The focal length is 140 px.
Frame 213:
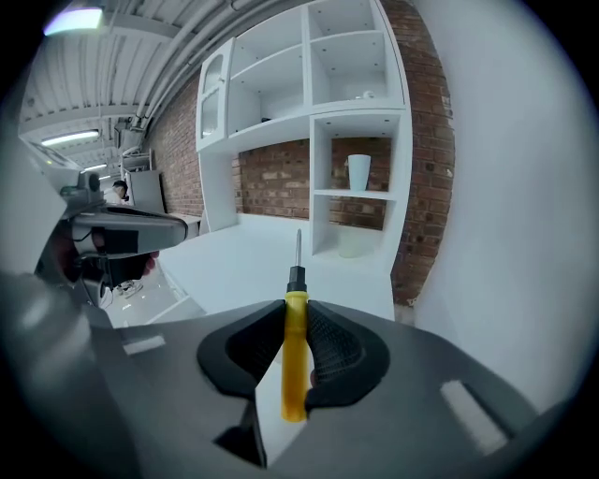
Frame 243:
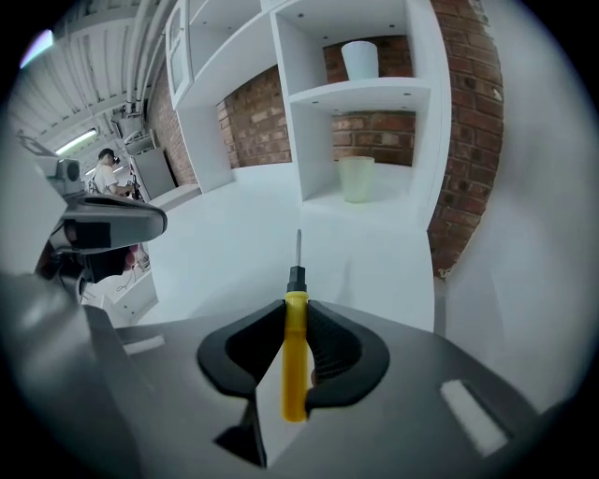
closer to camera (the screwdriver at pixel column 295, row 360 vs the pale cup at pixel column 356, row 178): The screwdriver.
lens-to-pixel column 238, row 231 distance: 30.6 cm.
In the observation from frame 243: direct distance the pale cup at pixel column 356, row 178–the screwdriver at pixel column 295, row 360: 31.7 cm.
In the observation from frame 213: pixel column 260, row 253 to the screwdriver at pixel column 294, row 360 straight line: 52.8 cm.
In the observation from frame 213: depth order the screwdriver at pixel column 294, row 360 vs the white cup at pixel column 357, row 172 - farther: The white cup.
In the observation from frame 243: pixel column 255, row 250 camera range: 24.5 cm.
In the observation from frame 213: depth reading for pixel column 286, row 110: 61.0 cm.
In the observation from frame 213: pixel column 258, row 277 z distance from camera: 43.4 cm.
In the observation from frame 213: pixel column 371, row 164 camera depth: 60.0 cm.
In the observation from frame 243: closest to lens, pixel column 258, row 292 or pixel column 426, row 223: Pixel column 258, row 292.
